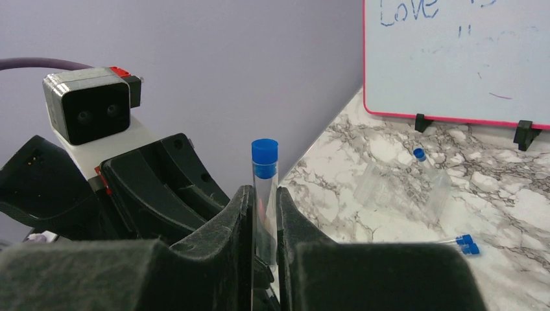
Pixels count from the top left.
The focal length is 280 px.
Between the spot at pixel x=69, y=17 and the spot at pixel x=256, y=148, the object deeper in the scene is the spot at pixel x=69, y=17.
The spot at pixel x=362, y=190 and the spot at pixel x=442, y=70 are 24 cm apart.
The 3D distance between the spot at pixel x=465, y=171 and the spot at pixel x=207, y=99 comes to 51 cm.
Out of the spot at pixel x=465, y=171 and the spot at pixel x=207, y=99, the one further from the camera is the spot at pixel x=207, y=99.
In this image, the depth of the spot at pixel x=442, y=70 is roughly 45 cm.
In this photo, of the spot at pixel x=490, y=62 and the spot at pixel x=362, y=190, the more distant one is the spot at pixel x=362, y=190.
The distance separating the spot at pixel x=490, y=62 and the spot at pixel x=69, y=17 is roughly 69 cm.
